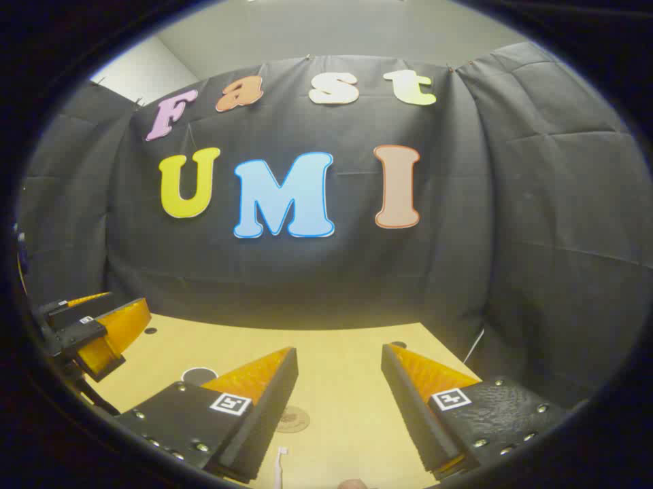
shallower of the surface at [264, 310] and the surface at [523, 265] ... the surface at [523, 265]
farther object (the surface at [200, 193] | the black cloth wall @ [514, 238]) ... the surface at [200, 193]
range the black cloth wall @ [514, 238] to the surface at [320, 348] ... 73 centimetres
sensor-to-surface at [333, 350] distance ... 56 centimetres
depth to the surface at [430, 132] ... 66 centimetres
